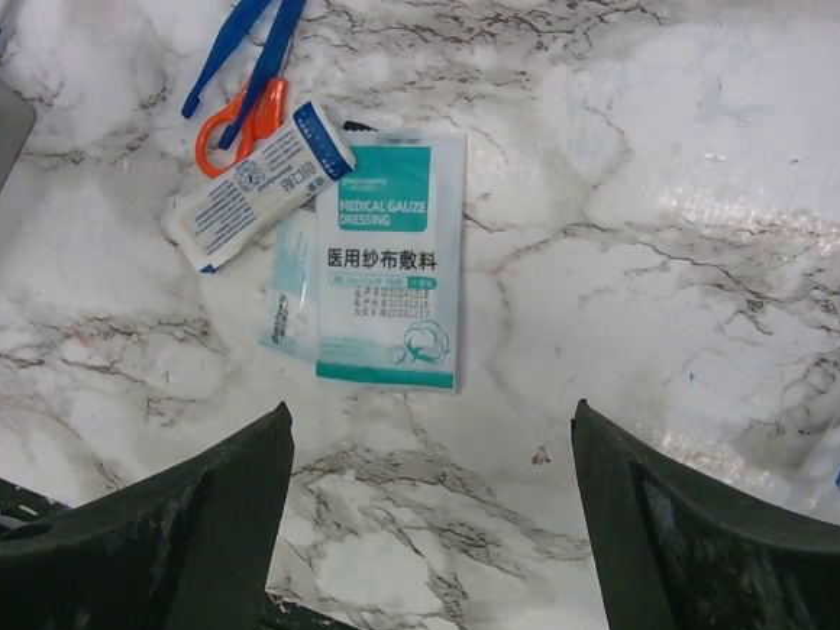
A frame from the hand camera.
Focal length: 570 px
Can you estimate how wide the teal gauze dressing packet seen at (390, 217) actually is? Measure in m. A rough figure will do. Number only.
Answer: 0.06
What's the camera depth reading for the white plastic packet seen at (291, 315)? Measure in m. A rough figure will do. Number only.
Answer: 0.24
Estimate how far from the lens the teal gauze dressing packet seen at (390, 217) is. Measure in m. A rough figure will do. Number only.
Answer: 0.22
I'm curious how long the teal gauze dressing packet seen at (390, 217) is. Measure in m. A rough figure will do. Number only.
Answer: 0.10
